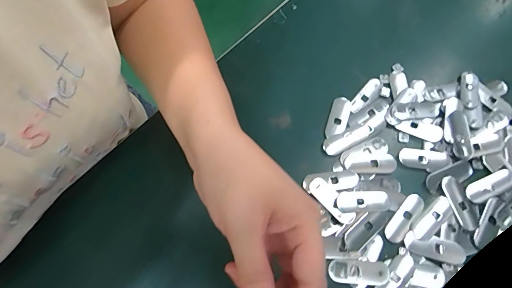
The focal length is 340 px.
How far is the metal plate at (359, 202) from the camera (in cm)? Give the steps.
Endpoints: (335, 202), (389, 200)
Real span: about 5.0 cm
Apparent span = sqrt((389 - 335)^2 + (202 - 200)^2) = 54 px
Depth = focal length * real span / apparent span = 340 * 5.0 / 54 = 31.5 cm
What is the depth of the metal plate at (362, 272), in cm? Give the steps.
Endpoints: (327, 270), (389, 274)
Real span: about 5.3 cm
Apparent span = sqrt((389 - 327)^2 + (274 - 270)^2) = 62 px
Depth = focal length * real span / apparent span = 340 * 5.3 / 62 = 29.1 cm
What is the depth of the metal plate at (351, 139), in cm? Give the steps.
Endpoints: (323, 150), (372, 128)
Real span: about 5.3 cm
Apparent span = sqrt((372 - 323)^2 + (150 - 128)^2) = 54 px
Depth = focal length * real span / apparent span = 340 * 5.3 / 54 = 33.4 cm
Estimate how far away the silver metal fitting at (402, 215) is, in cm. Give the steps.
Endpoints: (419, 195), (388, 240)
Real span: about 5.0 cm
Apparent span = sqrt((419 - 388)^2 + (240 - 195)^2) = 55 px
Depth = focal length * real span / apparent span = 340 * 5.0 / 55 = 30.9 cm
